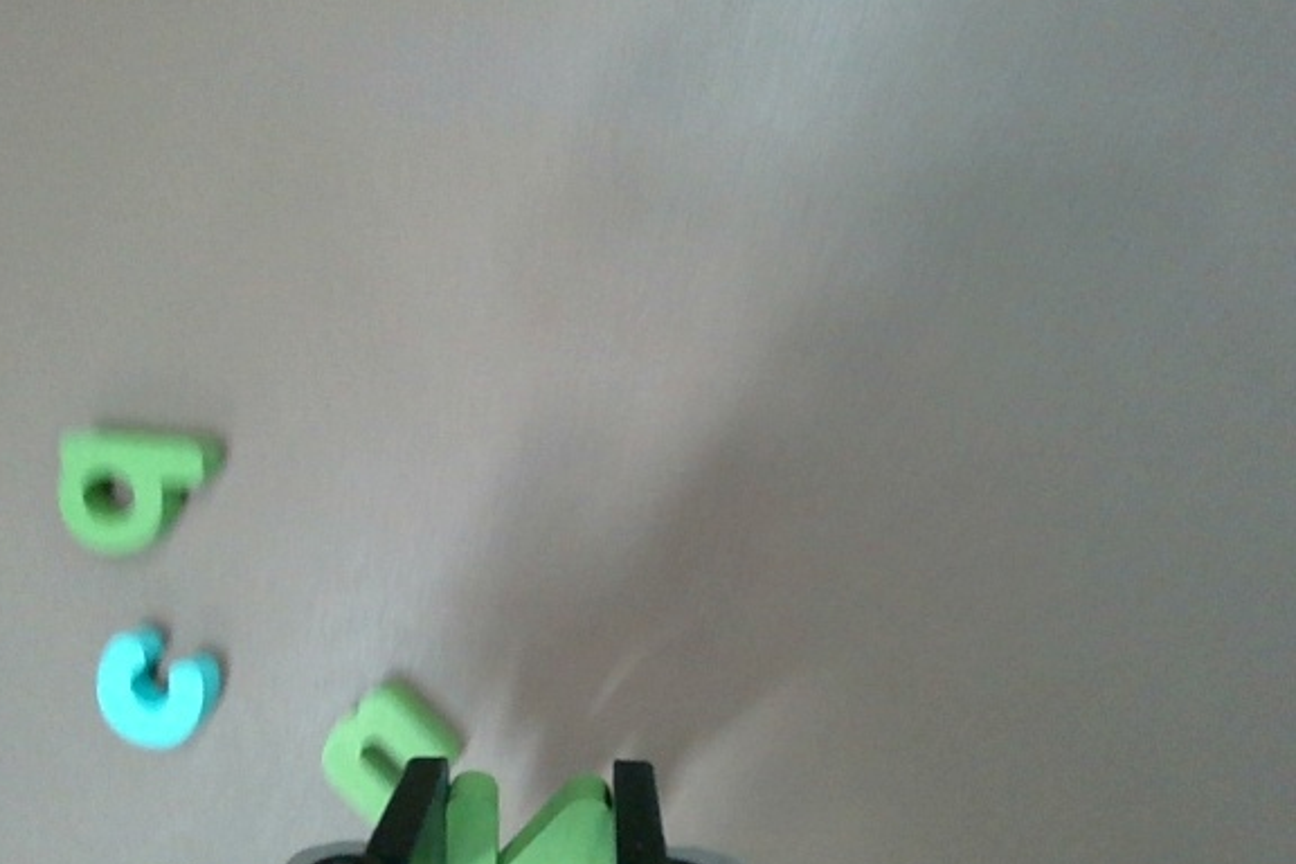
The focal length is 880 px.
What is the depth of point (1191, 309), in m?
0.170
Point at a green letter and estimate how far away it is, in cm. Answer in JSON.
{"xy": [129, 480], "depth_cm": 18.4}
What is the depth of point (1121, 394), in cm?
17.3
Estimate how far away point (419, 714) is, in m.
0.186
